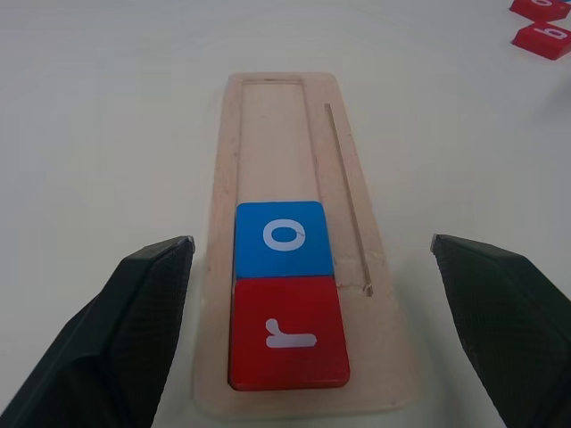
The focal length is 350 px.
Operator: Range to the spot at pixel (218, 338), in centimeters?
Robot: Maybe 9.5 centimeters.
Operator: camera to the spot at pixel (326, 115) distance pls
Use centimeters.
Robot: I'd estimate 17.0 centimeters.
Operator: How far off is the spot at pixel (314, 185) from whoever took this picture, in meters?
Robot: 0.138 meters.
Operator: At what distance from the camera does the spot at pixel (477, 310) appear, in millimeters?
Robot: That's 79 millimeters.
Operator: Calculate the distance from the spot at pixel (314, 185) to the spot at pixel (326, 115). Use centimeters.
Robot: Approximately 5.0 centimeters.
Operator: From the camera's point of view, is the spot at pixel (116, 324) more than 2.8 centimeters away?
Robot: Yes
